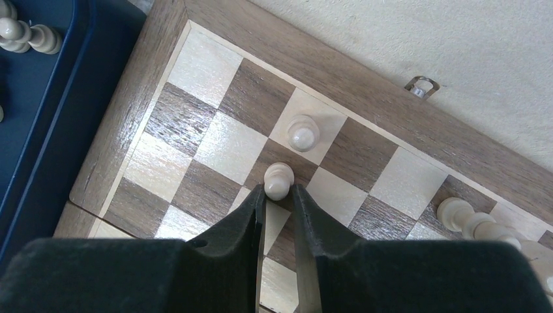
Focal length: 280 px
Quick check: fingertips to the dark blue tray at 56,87, along the approach axis, how far? Give it in centimeters. Format: JSON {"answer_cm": 1.8}
how far is the dark blue tray off the gripper centerline, left or right? Give it in centimeters. Format: JSON Positive means right. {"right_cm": -9.5}
From fingertips to the pale pawn at 279,174, what's the distance? Give it in centimeters. Format: JSON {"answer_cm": 1.0}
